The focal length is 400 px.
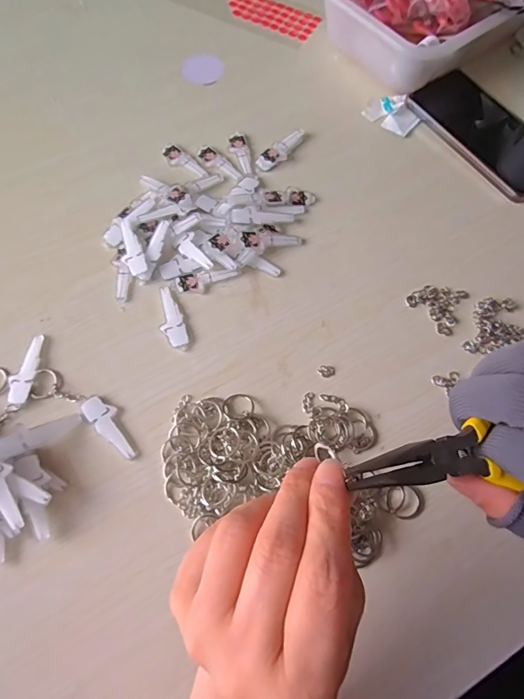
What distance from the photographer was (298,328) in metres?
0.345

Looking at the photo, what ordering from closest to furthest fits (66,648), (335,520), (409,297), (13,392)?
(335,520) < (66,648) < (13,392) < (409,297)

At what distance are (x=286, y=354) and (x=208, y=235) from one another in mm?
135

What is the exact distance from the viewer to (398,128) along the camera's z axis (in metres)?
0.425

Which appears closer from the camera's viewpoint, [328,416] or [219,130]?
[328,416]

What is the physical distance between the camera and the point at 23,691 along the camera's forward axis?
25.5 cm

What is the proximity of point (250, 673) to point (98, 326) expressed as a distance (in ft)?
0.930

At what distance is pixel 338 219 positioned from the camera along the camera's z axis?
1.265 feet

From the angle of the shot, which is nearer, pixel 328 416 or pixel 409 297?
pixel 328 416

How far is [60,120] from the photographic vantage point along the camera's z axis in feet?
1.435

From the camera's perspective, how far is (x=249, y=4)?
19.91 inches

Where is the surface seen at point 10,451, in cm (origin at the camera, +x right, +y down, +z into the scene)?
(-17.7, 7.2, 28.4)

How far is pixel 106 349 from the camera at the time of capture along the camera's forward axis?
336 mm

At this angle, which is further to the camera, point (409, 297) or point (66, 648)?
point (409, 297)

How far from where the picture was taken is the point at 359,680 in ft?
0.840

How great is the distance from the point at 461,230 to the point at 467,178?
6.7cm

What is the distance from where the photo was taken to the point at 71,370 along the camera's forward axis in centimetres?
32.9

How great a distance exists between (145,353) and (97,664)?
0.708 feet

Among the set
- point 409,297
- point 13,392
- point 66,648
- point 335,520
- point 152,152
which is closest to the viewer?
point 335,520

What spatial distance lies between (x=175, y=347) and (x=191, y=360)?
1.7 centimetres

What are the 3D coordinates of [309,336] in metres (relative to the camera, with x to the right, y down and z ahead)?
(0.040, -0.011, 0.342)

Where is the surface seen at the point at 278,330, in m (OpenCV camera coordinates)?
(0.014, -0.016, 0.345)

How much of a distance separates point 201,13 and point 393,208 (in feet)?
1.189
